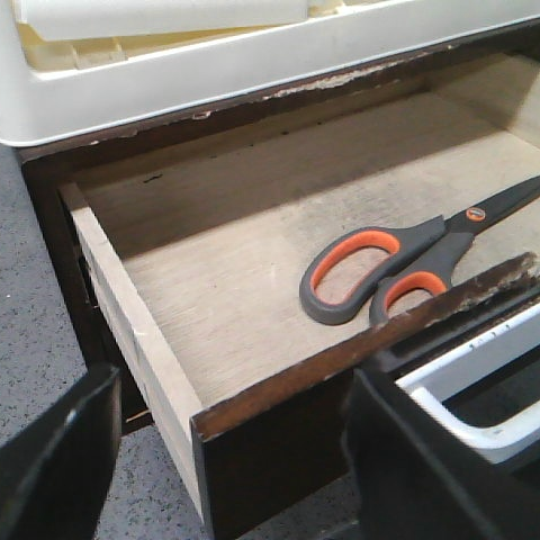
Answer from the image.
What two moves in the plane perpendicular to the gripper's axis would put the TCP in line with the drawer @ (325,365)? right: 2.9cm / down: 2.2cm
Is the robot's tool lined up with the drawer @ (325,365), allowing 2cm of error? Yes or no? no
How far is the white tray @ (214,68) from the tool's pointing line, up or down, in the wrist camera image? up: 5.9cm
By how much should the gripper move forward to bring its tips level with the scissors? roughly 18.5cm
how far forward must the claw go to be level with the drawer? roughly 5.0cm
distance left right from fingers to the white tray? left: 0.7cm
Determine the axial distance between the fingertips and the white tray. roughly 17.4cm
